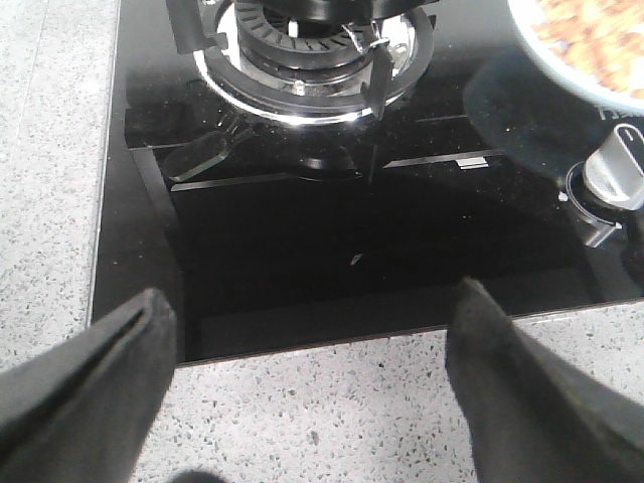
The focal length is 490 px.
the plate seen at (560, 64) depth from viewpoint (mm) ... 321
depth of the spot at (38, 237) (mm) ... 290
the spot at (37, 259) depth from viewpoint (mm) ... 283
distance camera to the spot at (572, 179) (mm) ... 319
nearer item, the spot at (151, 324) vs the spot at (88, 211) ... spot at (151, 324)
